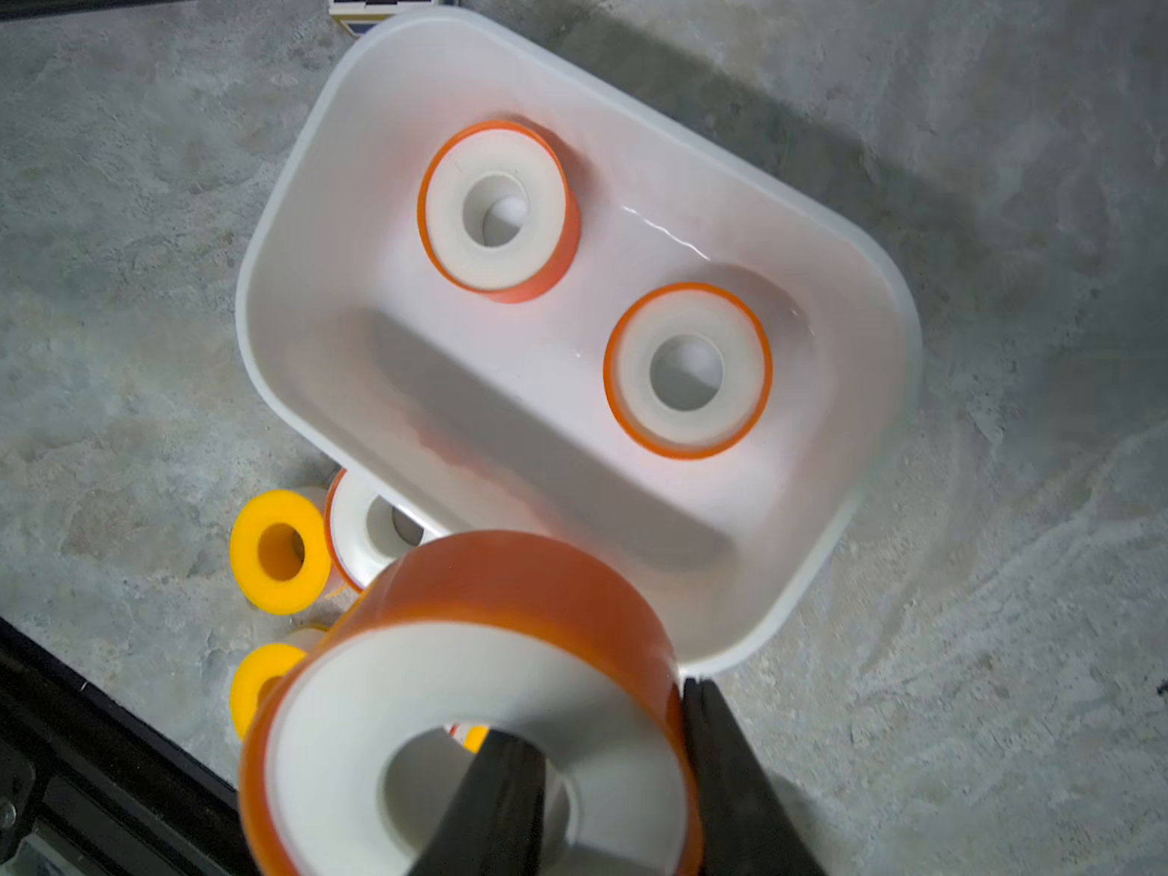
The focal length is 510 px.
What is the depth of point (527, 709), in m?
0.073
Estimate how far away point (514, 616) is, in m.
0.072
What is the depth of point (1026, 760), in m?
0.217
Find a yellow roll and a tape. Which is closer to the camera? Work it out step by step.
Yellow roll: pixel (280, 555), depth ≈ 25.8 cm
Tape: pixel (530, 646), depth ≈ 7.0 cm
Compare the depths: 7.0 < 25.8
Closer: tape
